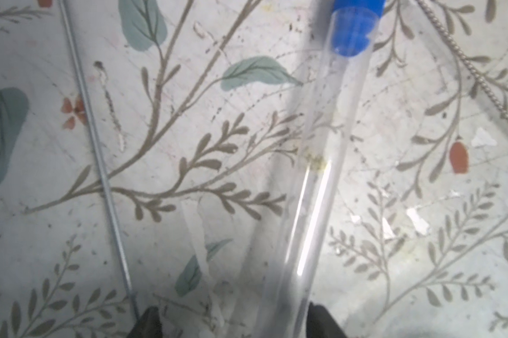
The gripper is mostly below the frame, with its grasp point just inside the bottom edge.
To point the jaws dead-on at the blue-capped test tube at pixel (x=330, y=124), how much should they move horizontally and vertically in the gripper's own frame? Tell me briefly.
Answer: Move 0.035 m right and 0.048 m up.
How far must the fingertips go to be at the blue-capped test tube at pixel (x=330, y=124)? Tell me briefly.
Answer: That's about 0.070 m.
